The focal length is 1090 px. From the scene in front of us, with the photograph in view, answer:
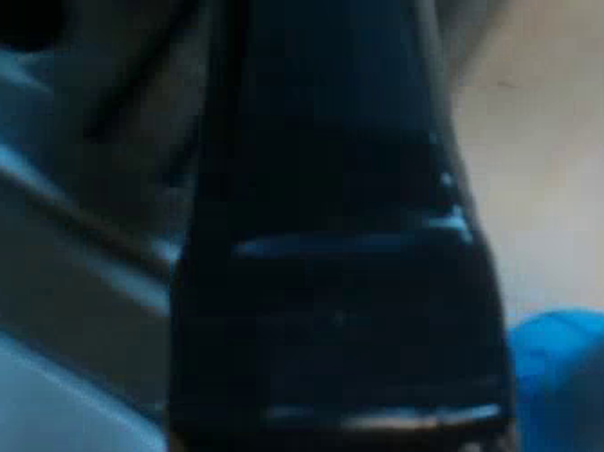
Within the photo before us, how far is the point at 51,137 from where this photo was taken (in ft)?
0.637

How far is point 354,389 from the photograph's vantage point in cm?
8.0

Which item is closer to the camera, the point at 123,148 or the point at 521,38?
the point at 123,148

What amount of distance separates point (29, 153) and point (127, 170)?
1.7cm

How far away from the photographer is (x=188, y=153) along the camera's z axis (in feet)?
0.644

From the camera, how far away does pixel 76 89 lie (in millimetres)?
198

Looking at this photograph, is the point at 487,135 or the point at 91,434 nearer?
the point at 91,434

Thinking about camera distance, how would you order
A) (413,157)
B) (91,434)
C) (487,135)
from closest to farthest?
(413,157), (91,434), (487,135)

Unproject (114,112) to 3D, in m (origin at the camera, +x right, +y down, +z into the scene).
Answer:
(-0.034, -0.020, 0.197)

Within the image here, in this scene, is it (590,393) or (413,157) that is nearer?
(413,157)

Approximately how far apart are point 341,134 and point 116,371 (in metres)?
0.106

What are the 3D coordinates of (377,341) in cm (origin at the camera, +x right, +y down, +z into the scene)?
(0.6, 0.9, 8.2)

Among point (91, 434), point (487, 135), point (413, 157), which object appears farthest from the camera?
point (487, 135)

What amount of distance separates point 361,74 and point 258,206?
0.016 meters

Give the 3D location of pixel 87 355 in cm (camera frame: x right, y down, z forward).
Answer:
(-3.7, 2.2, 18.7)

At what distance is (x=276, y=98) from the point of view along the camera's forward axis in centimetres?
9.4

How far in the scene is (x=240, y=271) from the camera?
0.084 metres

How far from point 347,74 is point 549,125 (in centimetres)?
18.2

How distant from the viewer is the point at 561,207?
260 mm

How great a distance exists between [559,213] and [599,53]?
0.045 m

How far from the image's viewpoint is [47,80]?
198 mm

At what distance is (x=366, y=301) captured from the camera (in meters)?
0.084
